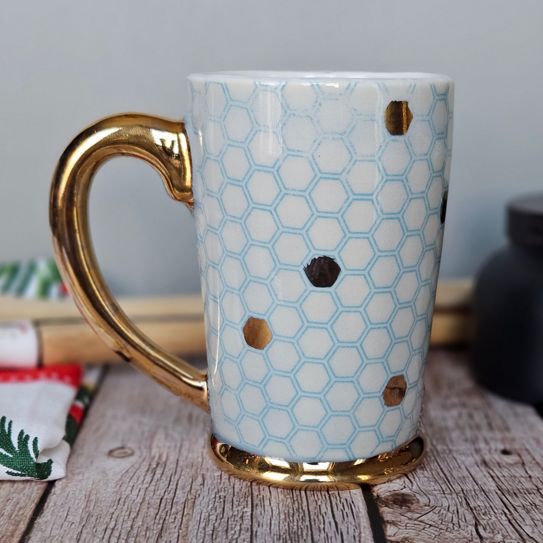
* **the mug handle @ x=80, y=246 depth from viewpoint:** 35.6 centimeters.
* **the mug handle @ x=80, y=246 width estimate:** 4.9 centimeters.
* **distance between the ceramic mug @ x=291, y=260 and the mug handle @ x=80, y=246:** 7.9 centimeters.
